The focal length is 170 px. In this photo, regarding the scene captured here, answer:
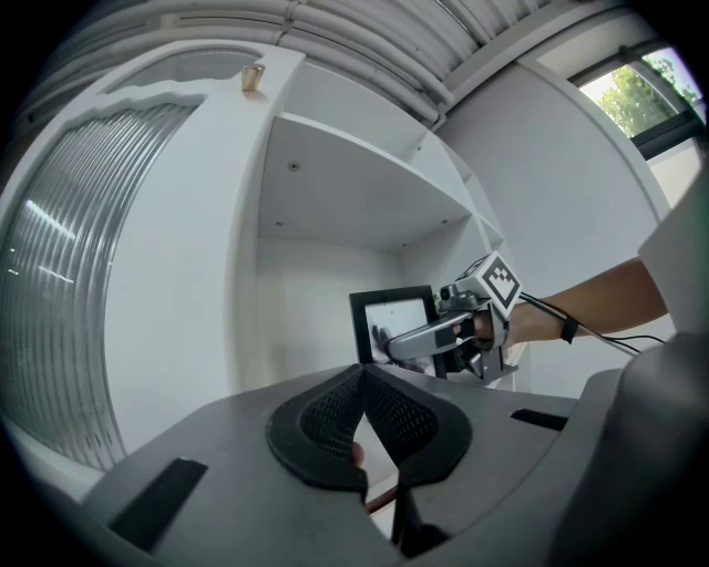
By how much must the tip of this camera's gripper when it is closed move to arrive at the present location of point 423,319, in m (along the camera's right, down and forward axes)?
(0.076, -0.005, 0.096)

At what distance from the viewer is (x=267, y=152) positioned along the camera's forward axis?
0.462 ft

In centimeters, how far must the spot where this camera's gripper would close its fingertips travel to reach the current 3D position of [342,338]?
24.2

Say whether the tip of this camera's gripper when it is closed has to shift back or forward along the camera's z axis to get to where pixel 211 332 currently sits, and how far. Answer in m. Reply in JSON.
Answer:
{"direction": "back", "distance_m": 0.063}

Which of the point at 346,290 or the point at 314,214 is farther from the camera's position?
the point at 346,290

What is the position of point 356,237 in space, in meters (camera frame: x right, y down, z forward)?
(-0.005, -0.100, 0.365)

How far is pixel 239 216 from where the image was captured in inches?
2.55

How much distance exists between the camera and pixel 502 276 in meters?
0.174

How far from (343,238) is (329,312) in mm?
165

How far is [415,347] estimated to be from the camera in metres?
0.168

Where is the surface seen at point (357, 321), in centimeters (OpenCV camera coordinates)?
(-0.1, 4.5, 18.9)

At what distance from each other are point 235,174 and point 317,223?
0.767ft

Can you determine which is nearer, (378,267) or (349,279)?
(349,279)

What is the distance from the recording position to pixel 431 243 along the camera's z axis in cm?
40.5

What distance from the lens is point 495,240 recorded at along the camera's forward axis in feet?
1.519

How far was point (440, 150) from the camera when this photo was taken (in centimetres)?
36.5

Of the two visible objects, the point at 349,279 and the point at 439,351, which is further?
the point at 349,279

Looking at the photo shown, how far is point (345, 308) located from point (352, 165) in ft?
0.884

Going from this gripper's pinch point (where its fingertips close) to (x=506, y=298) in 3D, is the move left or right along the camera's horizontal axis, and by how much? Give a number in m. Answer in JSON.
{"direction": "right", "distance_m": 0.172}

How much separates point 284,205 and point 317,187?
0.062m

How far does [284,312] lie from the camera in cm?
29.2

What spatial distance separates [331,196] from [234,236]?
204 mm

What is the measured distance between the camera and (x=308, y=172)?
0.595 feet

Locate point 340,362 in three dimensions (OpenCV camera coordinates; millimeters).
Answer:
(-36, 165, 323)

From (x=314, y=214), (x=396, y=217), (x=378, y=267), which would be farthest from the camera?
(x=378, y=267)

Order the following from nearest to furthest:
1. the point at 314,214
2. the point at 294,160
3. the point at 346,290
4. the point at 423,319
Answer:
1. the point at 294,160
2. the point at 423,319
3. the point at 314,214
4. the point at 346,290

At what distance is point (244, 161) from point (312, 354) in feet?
1.016
